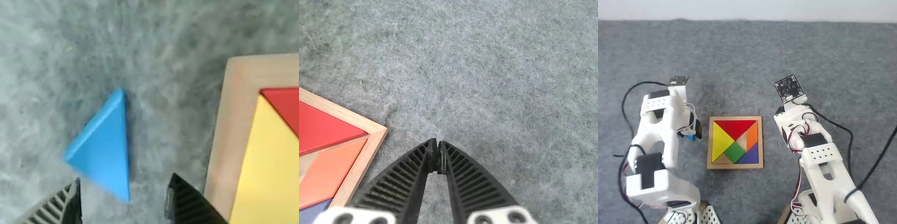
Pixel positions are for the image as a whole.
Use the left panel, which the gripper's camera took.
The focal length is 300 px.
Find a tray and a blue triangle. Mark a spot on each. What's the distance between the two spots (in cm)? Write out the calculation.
Tray: pixel (229, 121), depth ~ 11.4 cm
Blue triangle: pixel (103, 148), depth ~ 11.9 cm
Gap in the image plane ~ 4.9 cm
Depth gap = 11.9 - 11.4 = 0.5 cm
Total distance = sqrt(gap in the image plane**2 + depth gap**2) = sqrt(4.9**2 + 0.5**2) = 4.9 cm
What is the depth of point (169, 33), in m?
0.101
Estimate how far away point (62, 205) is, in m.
0.106
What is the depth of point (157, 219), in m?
0.147
